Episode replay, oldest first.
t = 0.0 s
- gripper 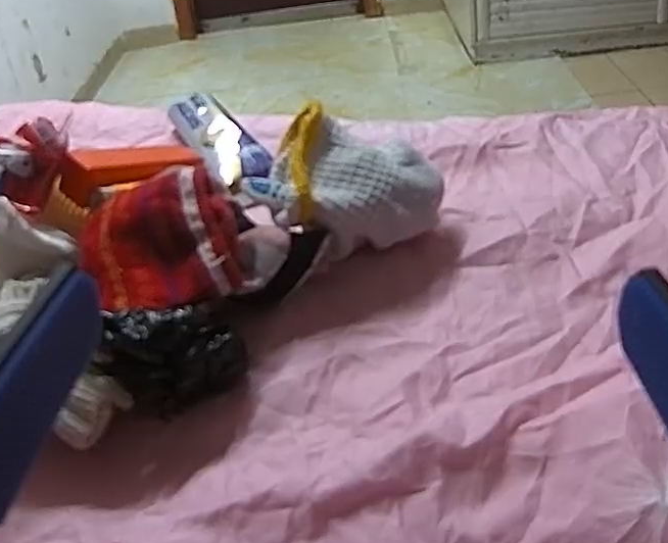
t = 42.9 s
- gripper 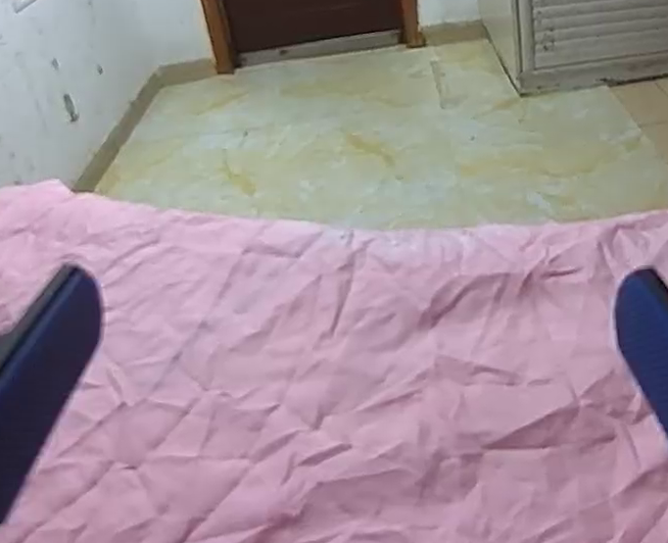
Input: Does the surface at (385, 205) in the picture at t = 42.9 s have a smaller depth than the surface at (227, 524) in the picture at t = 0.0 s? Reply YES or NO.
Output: NO.
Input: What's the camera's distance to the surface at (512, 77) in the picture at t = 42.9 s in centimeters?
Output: About 207.8 cm.
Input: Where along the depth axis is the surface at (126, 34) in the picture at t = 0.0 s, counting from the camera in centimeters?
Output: About 258.8 cm.
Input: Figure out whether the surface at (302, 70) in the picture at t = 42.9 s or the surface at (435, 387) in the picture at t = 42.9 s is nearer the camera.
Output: The surface at (435, 387) in the picture at t = 42.9 s.
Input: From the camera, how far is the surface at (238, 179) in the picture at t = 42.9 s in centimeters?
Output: About 192.9 cm.
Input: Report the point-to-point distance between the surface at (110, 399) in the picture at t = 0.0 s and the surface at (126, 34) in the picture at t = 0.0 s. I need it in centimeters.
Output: About 273.9 cm.
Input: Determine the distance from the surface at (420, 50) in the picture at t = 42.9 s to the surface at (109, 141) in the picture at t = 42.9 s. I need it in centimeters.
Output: About 129.0 cm.
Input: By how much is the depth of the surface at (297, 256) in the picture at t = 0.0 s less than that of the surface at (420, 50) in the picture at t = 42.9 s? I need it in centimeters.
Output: 215.6 cm.
